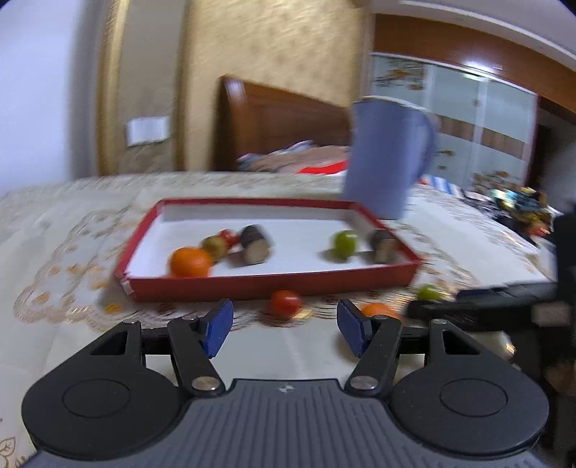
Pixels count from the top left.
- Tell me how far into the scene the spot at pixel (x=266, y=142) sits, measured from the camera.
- 142.0 centimeters.
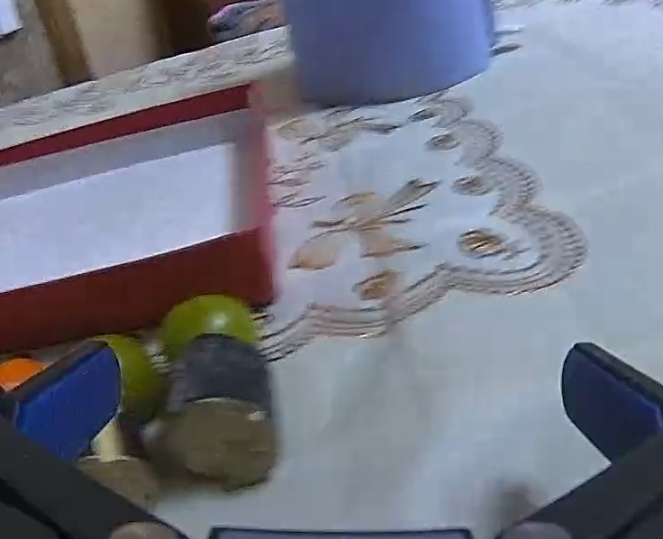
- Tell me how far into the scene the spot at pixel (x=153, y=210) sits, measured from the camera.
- 36.4 centimeters.
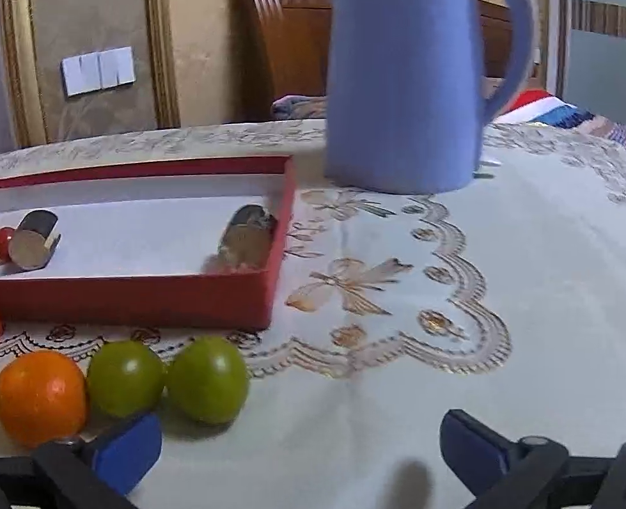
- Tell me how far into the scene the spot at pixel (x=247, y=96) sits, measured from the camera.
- 131.8 centimeters.
